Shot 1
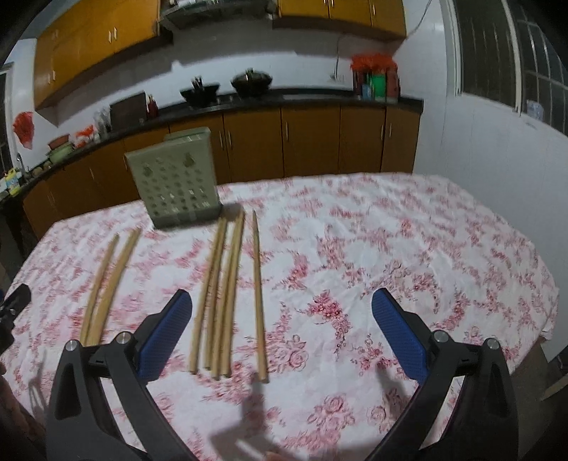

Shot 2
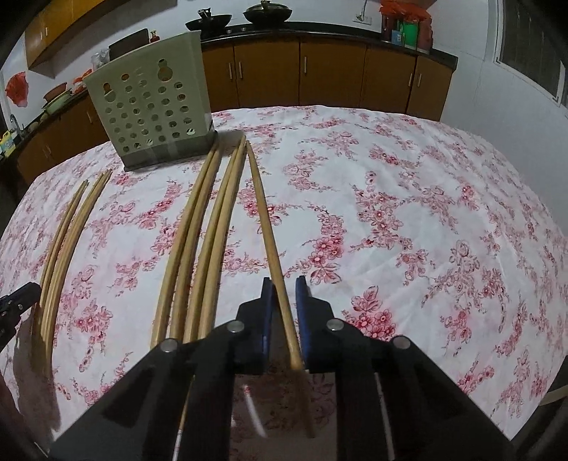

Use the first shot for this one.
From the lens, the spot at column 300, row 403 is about 0.4 ft away.
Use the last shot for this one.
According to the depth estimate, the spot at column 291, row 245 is 0.5 ft from the camera.
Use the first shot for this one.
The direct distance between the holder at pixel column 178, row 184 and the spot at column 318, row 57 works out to 6.5 ft.
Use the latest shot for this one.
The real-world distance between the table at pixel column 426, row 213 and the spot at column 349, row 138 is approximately 0.5 ft.
